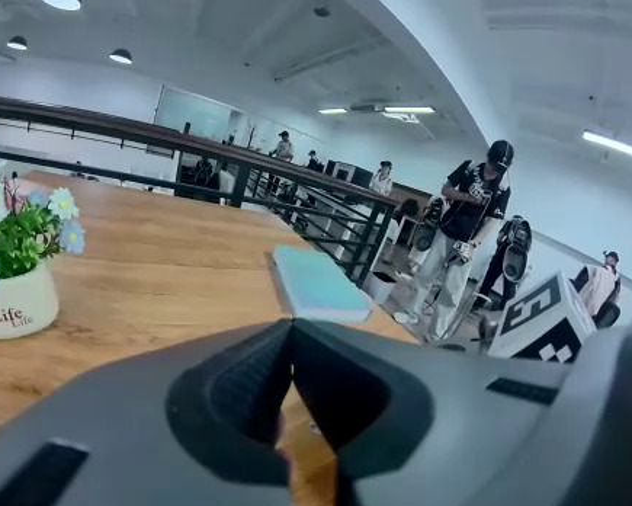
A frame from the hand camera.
How far into the scene is the point at 378,367, counting from the camera? -> 7 centimetres.
Is it more than 300 centimetres from the camera to the point at 275,128? -> Yes.
Of the two, the point at 119,38 and the point at 400,25, which one is farther back? -> The point at 119,38.
What depth does the camera see the point at 294,191 at? -> 301 centimetres.
